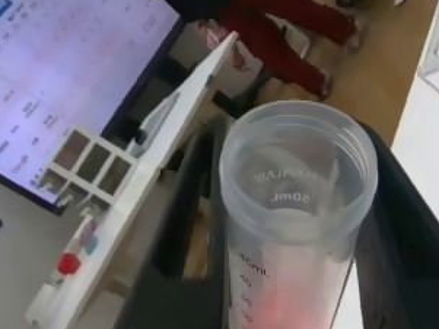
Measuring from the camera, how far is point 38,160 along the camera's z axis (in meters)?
2.68

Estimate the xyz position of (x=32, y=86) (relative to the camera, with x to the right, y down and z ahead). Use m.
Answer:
(-1.064, -0.448, 2.745)

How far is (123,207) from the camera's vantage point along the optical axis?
5.194 feet

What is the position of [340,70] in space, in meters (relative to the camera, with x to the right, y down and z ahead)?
(0.672, -0.520, 2.560)

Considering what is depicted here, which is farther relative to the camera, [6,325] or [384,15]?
[6,325]

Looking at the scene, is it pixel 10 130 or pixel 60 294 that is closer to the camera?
pixel 60 294

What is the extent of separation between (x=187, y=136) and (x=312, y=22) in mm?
1335

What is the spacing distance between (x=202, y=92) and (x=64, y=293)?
0.81 m

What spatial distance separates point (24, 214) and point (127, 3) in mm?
1475

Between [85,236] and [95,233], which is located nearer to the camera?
[95,233]

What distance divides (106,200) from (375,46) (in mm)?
1529

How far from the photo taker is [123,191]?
1.78 metres

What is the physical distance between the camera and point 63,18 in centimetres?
288.9

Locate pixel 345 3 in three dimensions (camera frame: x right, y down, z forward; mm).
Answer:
(858, -1098, 3134)

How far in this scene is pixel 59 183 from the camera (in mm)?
1854

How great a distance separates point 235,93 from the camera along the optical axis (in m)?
3.71

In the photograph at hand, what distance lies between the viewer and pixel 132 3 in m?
3.09

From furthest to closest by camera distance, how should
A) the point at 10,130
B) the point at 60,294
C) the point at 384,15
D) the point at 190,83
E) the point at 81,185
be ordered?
the point at 10,130 > the point at 384,15 > the point at 190,83 > the point at 81,185 > the point at 60,294

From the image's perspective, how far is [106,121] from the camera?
2.89 m

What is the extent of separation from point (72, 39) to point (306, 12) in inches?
55.96

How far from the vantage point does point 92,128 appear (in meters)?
2.85

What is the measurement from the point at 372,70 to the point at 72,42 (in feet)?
5.84

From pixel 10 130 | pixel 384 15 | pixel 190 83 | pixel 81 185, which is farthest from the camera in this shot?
pixel 10 130
